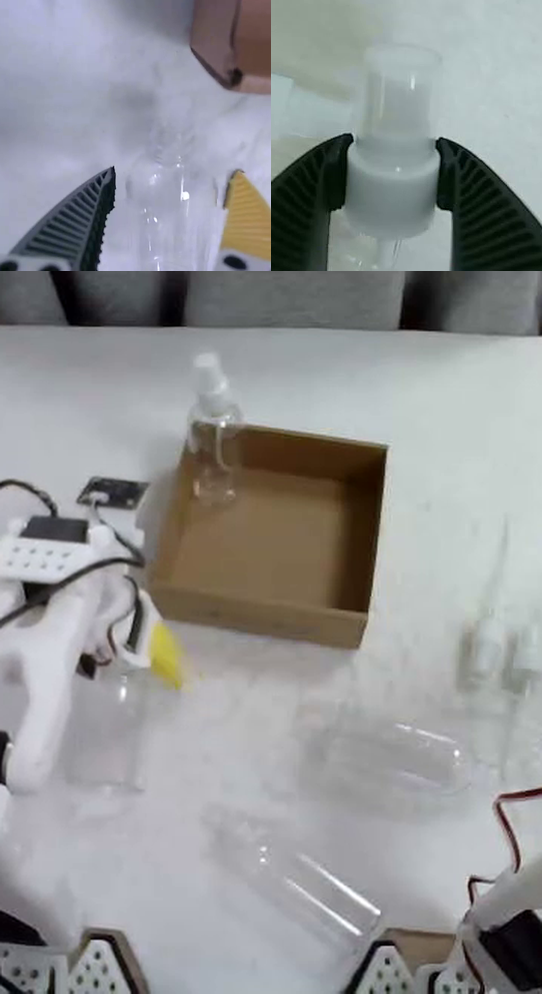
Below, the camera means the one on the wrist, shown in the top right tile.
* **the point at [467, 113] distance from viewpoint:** 16.2cm
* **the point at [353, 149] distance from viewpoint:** 13.2cm
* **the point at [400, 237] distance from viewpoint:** 13.2cm
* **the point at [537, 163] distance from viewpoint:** 17.0cm
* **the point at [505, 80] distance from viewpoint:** 15.4cm
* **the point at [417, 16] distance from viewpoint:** 14.4cm
